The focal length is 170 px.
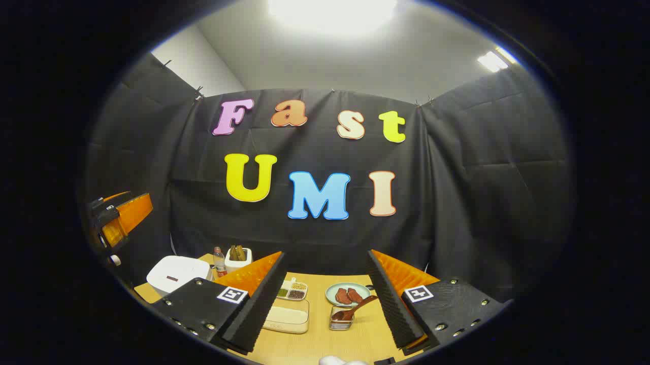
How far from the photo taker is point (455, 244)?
0.628 meters

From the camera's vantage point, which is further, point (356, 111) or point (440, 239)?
point (356, 111)

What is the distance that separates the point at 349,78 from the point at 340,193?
184.0cm

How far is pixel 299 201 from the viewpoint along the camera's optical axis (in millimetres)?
885

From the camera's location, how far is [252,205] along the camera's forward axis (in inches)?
33.44

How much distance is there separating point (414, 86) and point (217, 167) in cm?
252.2

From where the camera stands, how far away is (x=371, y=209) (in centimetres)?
90.6

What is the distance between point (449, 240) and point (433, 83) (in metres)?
2.365

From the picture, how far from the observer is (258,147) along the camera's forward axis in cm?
88.4

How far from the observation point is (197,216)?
2.555 feet

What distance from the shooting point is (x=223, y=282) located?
0.076 m

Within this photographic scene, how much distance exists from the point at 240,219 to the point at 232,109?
835 mm

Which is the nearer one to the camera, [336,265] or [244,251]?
[244,251]

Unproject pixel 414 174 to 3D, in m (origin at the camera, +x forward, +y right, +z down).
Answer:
(0.950, 0.573, -0.084)

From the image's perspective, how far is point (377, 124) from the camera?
1.006 meters

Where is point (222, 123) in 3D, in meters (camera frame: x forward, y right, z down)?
(0.863, -0.699, -0.475)

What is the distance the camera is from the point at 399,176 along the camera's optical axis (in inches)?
37.29

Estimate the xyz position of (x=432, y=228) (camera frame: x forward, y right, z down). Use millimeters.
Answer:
(818, 650, 298)

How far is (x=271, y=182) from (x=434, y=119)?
1230 millimetres

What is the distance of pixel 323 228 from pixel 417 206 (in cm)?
59.6

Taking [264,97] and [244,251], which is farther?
[264,97]
